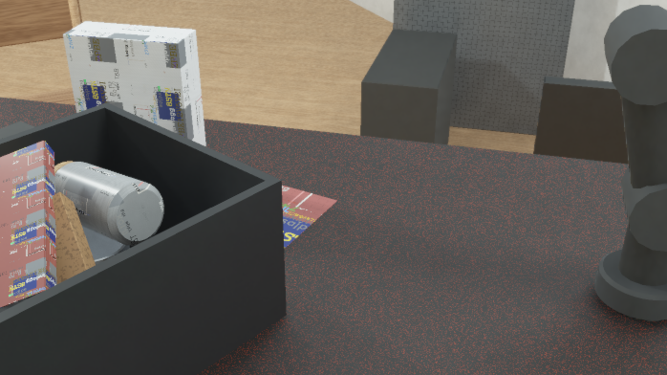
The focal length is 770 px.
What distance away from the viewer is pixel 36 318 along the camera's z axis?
600 millimetres

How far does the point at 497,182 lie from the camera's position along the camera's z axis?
112.6 cm

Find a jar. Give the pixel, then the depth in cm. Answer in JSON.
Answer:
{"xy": [111, 202], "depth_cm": 73.6}

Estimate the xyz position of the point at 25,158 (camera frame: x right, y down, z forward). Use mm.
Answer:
(-305, -29, 764)

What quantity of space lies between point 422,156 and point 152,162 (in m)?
0.46

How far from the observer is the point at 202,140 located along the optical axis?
1.11 metres

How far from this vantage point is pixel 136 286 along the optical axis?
66.9 cm

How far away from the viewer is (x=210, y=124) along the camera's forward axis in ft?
4.27

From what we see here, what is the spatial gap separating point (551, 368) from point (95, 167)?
513mm

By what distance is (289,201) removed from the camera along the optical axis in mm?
1075

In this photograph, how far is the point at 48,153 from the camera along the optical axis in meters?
0.77

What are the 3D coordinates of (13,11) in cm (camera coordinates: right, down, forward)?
(-101.4, -55.6, 245.6)

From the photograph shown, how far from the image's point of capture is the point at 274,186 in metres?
0.77

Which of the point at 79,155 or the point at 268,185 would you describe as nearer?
the point at 268,185

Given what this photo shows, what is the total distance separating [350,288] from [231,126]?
0.49 m

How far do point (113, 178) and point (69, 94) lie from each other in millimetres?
1982
